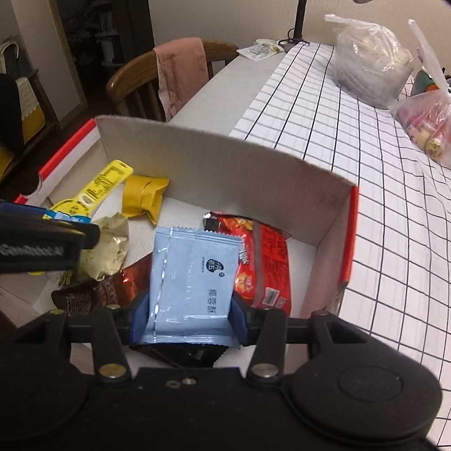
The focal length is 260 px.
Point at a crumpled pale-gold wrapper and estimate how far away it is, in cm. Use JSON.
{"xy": [107, 250], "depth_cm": 23.3}
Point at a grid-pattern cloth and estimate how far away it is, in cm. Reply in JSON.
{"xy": [386, 180], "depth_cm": 32.4}
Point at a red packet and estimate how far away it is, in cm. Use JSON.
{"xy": [265, 264], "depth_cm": 21.3}
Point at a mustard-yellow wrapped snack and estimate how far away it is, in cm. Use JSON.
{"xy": [145, 198], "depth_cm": 28.8}
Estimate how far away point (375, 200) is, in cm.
30.5
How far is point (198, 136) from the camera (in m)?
0.228
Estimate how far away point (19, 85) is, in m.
1.142
